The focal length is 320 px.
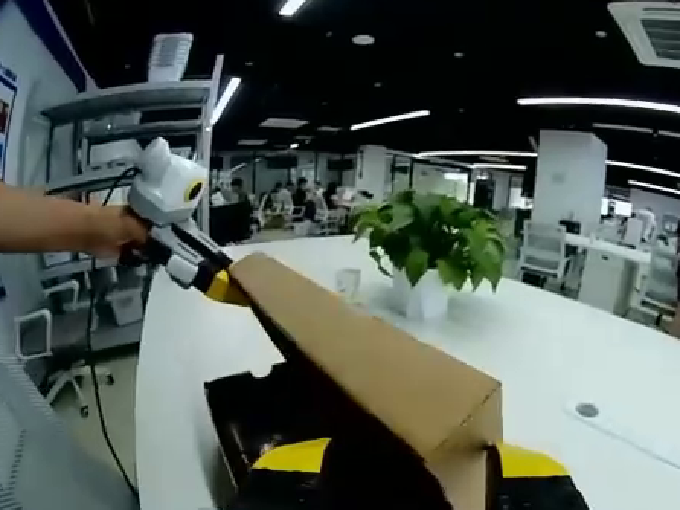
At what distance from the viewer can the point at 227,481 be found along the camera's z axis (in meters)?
0.28

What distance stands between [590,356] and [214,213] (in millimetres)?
2657

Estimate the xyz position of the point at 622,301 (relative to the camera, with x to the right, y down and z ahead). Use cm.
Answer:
(262.8, 37.0, 214.6)

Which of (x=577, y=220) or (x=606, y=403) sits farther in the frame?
(x=577, y=220)

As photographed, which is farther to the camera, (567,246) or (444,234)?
(567,246)

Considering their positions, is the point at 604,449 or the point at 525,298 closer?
the point at 604,449

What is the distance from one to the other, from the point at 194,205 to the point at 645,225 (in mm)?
6127

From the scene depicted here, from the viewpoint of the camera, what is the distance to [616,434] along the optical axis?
0.28 metres

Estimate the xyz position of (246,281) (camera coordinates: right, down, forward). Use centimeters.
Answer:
(-8.2, 2.1, 27.1)

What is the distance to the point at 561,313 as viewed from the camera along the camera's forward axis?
2.466 feet

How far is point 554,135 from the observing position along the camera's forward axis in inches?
172.73

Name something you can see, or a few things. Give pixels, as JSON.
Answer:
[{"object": "small clear cup", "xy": [348, 280]}]

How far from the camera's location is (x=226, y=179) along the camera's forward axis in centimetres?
612.4

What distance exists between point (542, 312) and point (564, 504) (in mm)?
882

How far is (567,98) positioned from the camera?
289.2 cm

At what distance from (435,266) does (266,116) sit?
601.9 centimetres

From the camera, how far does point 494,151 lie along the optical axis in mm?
5090

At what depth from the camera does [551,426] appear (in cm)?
33.2
